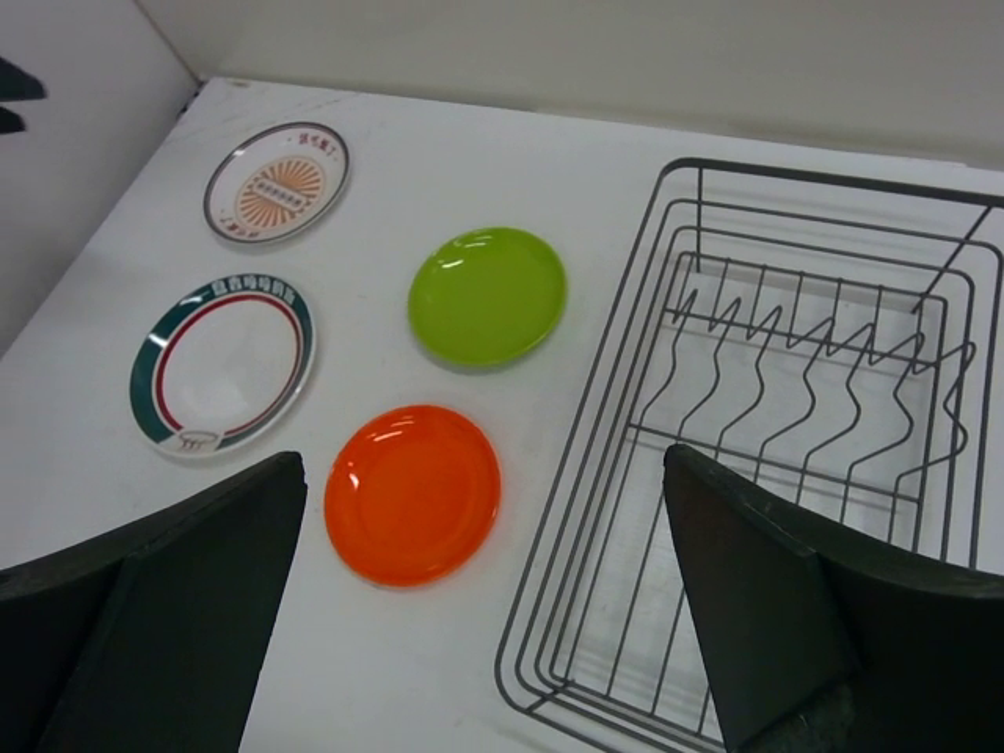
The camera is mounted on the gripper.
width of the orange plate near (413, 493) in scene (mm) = 150
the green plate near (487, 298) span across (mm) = 149
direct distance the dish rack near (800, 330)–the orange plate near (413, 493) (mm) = 350
